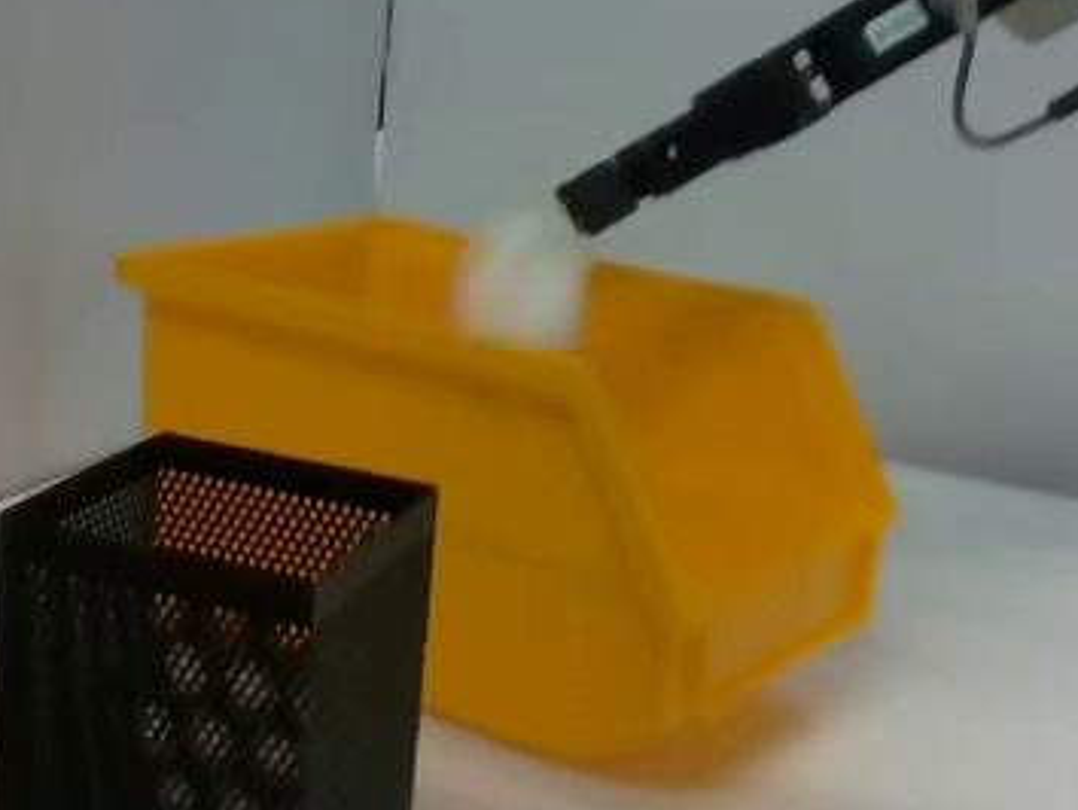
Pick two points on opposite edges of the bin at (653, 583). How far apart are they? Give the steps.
True span: about 23.3 cm
Opposite edges: (147, 422), (875, 568)
Apparent span = sqrt((875 - 147)^2 + (568 - 422)^2) = 742 px
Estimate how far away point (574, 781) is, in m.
0.522
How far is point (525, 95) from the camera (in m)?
0.942
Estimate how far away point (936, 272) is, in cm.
86.6
